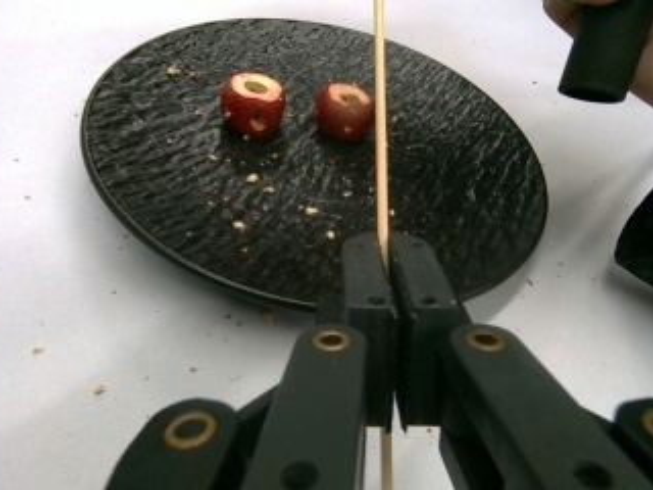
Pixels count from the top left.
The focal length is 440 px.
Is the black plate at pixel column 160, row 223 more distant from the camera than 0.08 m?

yes

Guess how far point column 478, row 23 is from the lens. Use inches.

15.3

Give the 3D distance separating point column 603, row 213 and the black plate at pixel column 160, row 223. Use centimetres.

22.5

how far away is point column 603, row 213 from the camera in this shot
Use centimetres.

23.7

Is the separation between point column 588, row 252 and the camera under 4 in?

no

